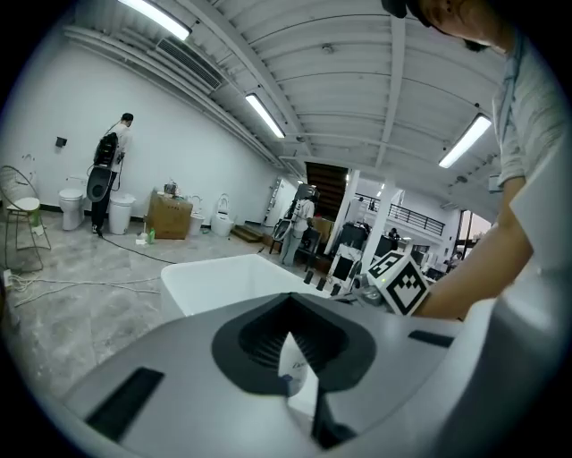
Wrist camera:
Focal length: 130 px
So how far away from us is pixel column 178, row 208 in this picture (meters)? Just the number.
2.024
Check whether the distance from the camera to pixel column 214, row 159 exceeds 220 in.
No.
